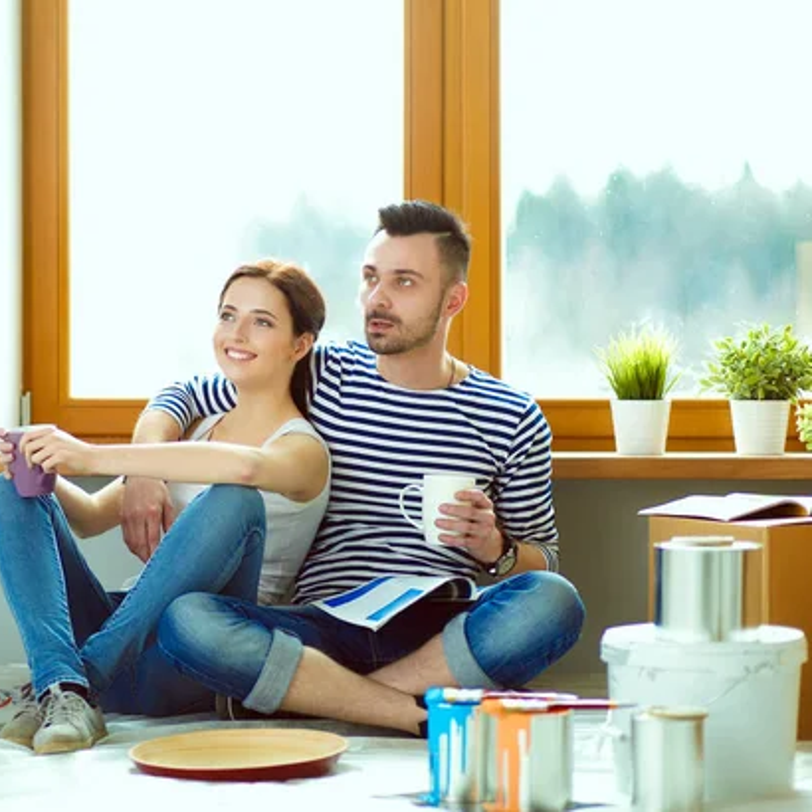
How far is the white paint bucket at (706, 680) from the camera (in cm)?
367.4
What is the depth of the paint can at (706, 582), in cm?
365.1
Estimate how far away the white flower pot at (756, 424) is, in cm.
462.0
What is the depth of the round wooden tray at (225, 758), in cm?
383.6
